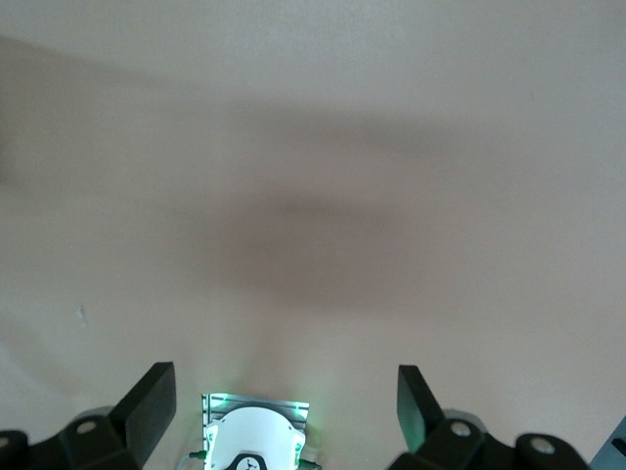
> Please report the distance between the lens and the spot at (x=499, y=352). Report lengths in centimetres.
62.9 cm
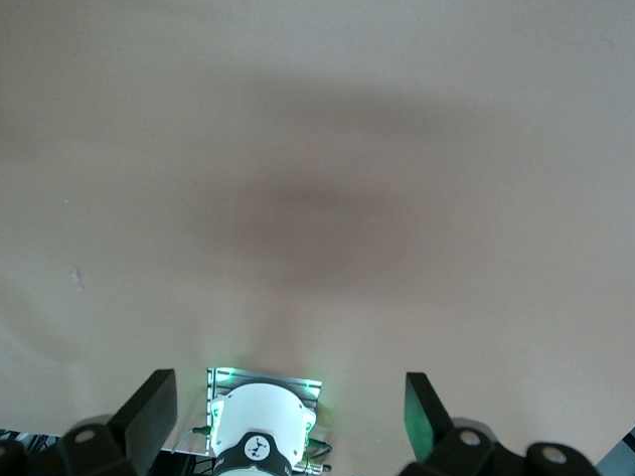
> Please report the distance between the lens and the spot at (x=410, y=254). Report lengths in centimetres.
53.0 cm
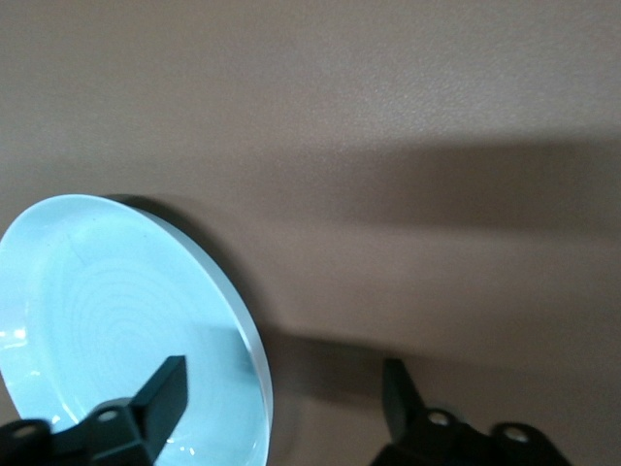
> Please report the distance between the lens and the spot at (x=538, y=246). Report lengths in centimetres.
12.3 cm
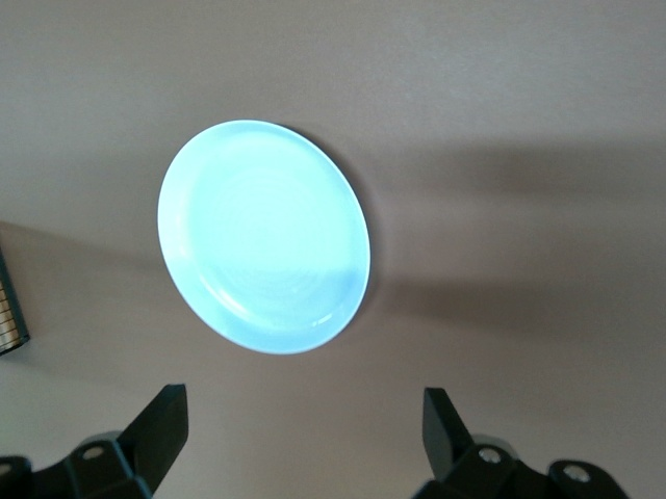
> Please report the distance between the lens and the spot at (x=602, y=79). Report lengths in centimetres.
21.8 cm
